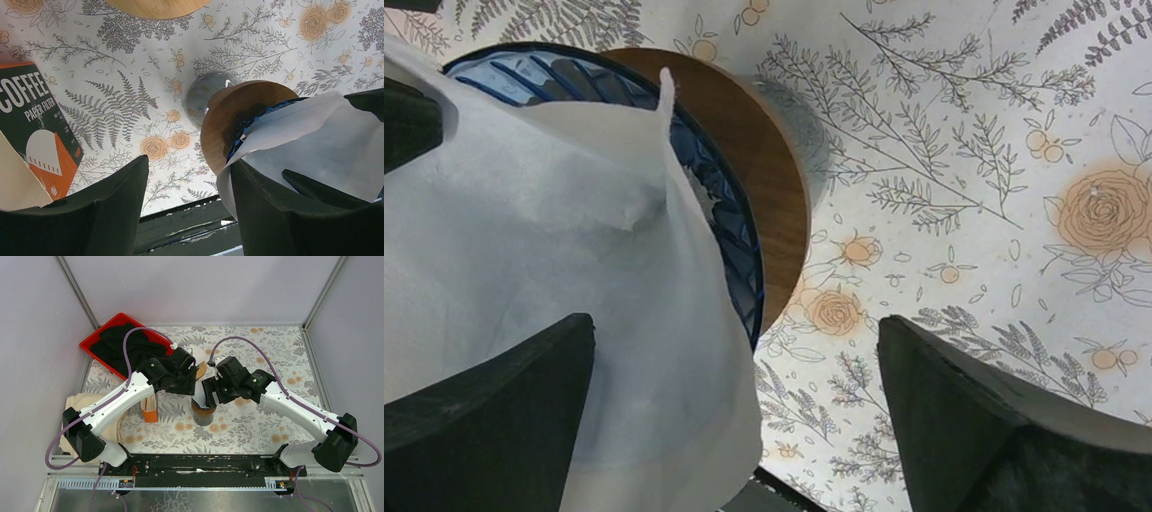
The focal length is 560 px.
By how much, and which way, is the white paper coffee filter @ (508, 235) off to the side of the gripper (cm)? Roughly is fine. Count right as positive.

-5

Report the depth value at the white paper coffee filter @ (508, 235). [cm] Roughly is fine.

13

